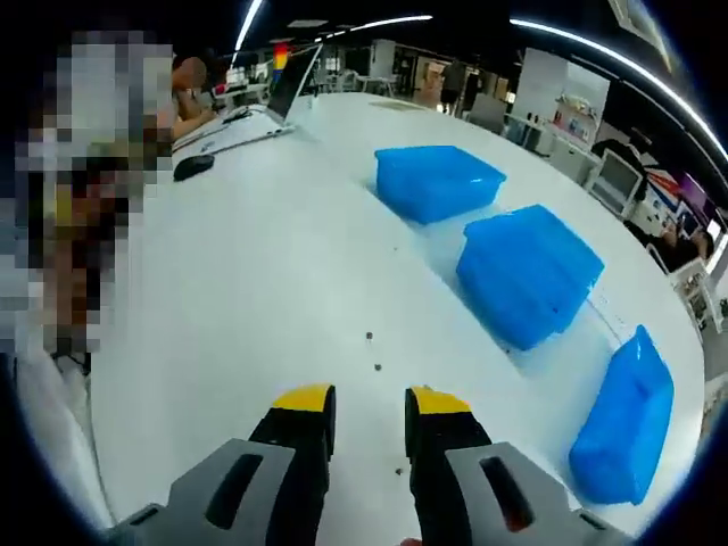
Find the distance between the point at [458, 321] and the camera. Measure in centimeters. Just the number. 19.6
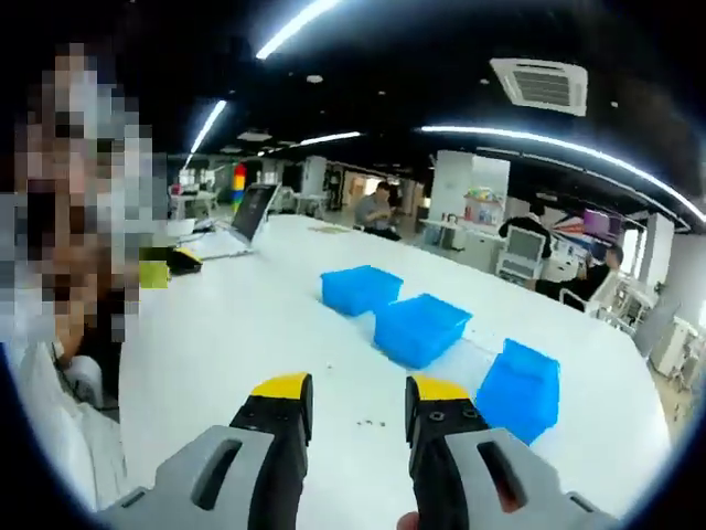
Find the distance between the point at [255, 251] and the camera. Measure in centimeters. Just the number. 81.2
